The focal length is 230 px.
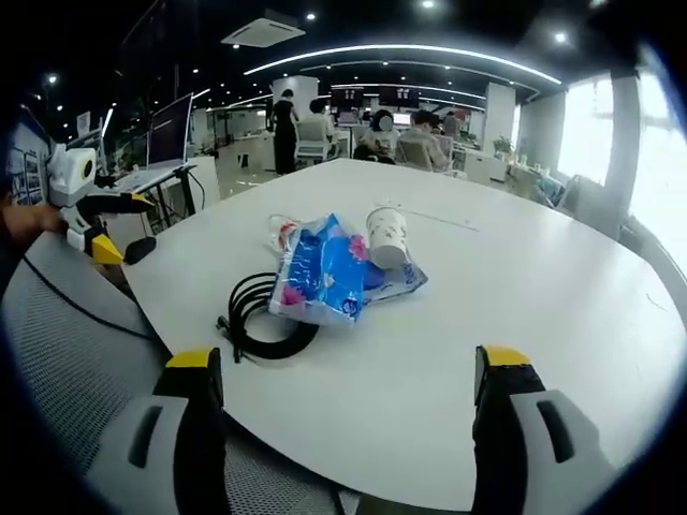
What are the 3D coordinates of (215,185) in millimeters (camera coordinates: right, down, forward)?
(-1261, -651, 1840)

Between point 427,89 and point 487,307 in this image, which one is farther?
point 427,89

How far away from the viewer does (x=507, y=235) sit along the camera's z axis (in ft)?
1.62

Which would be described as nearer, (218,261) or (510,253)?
(218,261)

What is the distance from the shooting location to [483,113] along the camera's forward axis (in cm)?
390.4

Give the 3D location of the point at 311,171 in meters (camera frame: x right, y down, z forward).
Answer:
(-0.156, -0.363, 0.952)

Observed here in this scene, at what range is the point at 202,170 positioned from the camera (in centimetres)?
165.2

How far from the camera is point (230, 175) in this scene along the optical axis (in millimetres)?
3944

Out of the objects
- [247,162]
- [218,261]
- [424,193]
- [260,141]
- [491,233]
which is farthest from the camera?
[247,162]

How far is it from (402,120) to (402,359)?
11.013ft

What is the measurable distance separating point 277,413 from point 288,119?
3.81 metres

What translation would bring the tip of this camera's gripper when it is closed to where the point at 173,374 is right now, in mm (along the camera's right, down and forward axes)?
(-82, -6, -66)

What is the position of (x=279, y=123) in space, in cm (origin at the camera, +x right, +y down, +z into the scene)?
(-110.4, -211.8, 317.0)

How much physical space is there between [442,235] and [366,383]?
1.231ft

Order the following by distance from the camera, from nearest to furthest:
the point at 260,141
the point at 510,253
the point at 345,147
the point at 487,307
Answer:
1. the point at 487,307
2. the point at 510,253
3. the point at 345,147
4. the point at 260,141

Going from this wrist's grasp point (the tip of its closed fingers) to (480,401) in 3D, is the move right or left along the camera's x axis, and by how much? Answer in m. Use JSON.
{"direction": "right", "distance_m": 0.046}

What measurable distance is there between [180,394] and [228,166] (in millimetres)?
5451

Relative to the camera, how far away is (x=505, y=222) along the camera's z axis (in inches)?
22.24

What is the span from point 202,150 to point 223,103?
1.42m

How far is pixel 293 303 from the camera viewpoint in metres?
0.25

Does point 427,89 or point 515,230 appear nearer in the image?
point 515,230

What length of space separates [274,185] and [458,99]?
559.0 cm

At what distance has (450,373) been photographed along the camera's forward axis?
8.09 inches

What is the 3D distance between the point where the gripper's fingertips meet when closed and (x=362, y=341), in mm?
130

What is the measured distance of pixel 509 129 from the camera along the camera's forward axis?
11.959ft

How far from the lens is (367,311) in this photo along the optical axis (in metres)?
0.29

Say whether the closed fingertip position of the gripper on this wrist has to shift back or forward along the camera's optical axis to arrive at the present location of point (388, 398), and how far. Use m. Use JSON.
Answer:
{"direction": "forward", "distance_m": 0.060}
